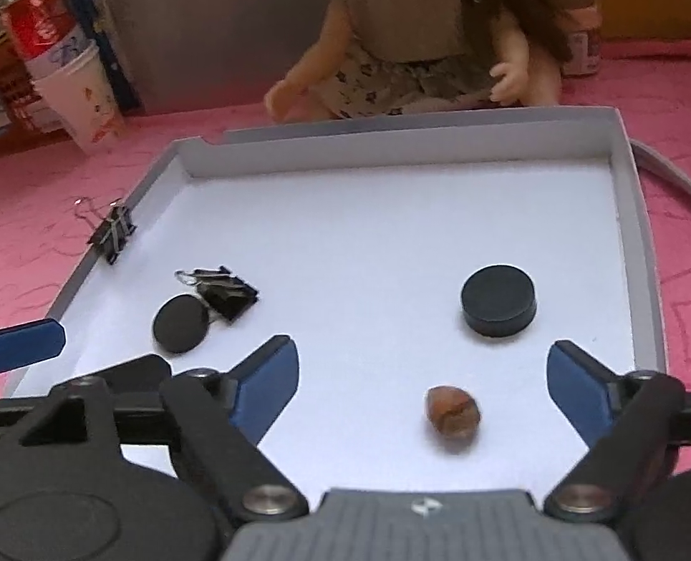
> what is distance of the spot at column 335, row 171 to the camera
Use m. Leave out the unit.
0.339
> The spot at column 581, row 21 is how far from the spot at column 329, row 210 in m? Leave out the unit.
0.214
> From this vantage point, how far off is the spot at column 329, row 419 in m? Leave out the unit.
0.226
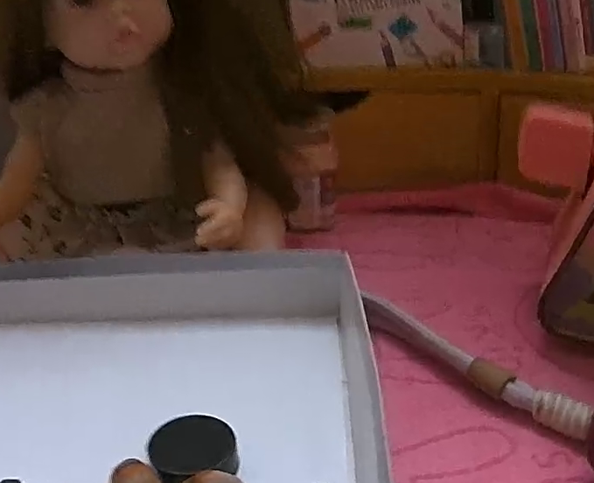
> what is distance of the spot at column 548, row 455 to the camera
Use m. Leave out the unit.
0.233
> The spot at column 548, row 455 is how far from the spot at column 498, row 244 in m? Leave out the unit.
0.184
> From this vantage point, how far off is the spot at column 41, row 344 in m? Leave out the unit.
0.301
